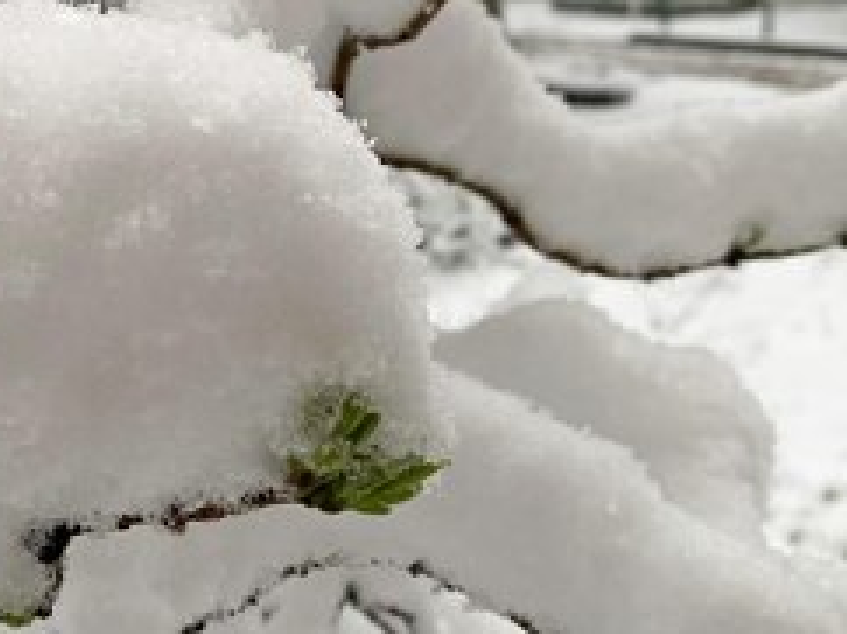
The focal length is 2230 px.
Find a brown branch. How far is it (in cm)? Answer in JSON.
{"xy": [565, 250], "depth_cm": 56.7}
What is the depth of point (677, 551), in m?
0.466
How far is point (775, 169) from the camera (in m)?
0.580
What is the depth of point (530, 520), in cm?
48.0
